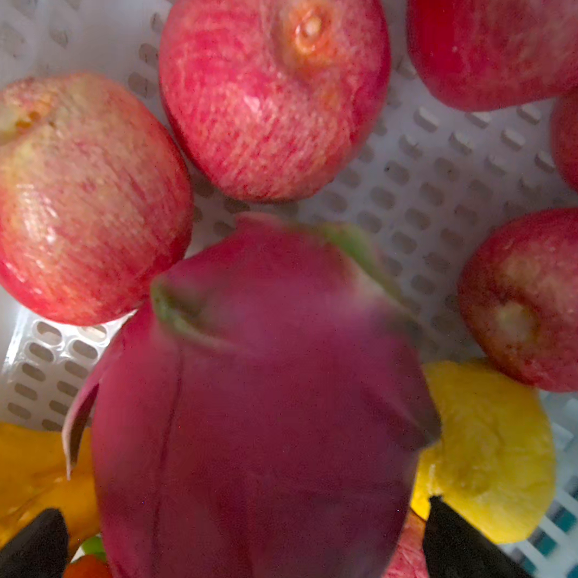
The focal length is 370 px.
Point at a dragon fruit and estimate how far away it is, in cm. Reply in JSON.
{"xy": [256, 398], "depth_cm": 6.9}
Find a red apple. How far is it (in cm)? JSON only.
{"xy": [274, 48], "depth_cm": 7.9}
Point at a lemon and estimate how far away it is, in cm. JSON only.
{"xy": [488, 466], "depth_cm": 10.7}
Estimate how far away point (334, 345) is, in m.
0.072
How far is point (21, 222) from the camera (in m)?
0.082
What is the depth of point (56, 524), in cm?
8.9
